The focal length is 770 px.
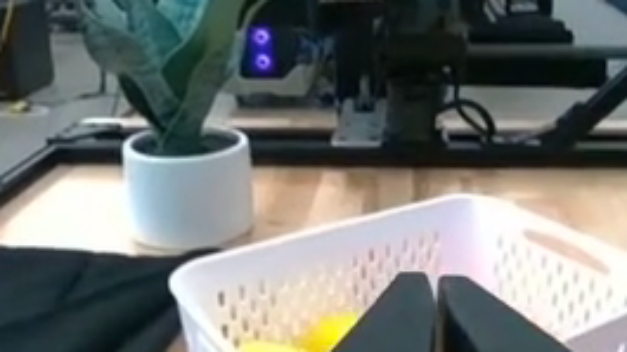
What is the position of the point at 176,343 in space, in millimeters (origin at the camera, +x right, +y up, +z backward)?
(-85, -105, -488)

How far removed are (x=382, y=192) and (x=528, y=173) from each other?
0.15 m

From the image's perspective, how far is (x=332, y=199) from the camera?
0.71m

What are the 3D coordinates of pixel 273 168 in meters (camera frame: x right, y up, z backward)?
(-0.040, 0.007, -0.799)

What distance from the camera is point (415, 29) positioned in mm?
565

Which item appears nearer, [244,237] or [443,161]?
[244,237]

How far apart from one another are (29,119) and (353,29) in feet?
12.04

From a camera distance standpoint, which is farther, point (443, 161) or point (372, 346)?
point (443, 161)

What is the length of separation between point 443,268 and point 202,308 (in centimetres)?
15.2

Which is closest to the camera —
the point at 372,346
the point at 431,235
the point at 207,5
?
the point at 372,346

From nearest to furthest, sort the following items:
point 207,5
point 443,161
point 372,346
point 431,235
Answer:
point 372,346 → point 431,235 → point 207,5 → point 443,161

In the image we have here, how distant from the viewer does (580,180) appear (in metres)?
0.73

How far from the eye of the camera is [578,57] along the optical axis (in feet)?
3.42

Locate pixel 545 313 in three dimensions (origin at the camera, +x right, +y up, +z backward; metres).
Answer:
(0.126, -0.074, -0.408)

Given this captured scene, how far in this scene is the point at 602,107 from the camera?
757mm

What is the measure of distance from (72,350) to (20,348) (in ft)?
0.11

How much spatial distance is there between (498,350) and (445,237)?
14.54 inches

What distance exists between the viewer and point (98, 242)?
0.63m

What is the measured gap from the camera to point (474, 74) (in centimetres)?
106.8

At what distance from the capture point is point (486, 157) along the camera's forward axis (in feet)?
2.54

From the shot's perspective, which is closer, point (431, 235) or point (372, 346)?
point (372, 346)

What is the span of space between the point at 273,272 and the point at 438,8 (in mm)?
262

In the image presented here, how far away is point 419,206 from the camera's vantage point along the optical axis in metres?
0.43
